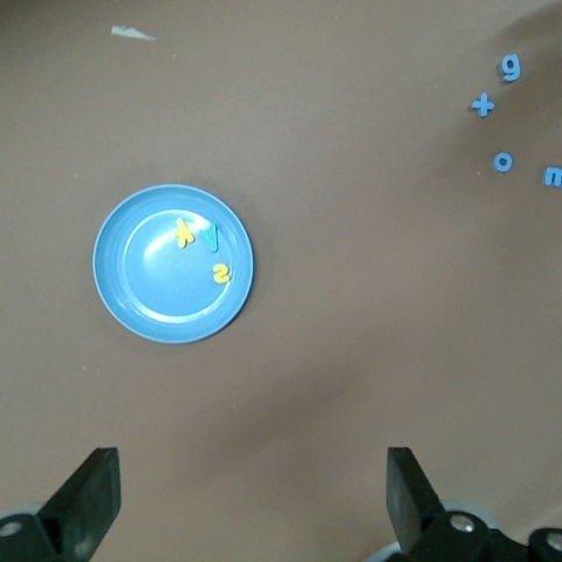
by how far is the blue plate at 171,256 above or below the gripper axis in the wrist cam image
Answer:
0.063 meters up.
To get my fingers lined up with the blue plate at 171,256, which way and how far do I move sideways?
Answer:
0.134 meters to the left.
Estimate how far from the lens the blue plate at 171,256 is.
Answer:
About 0.581 meters.
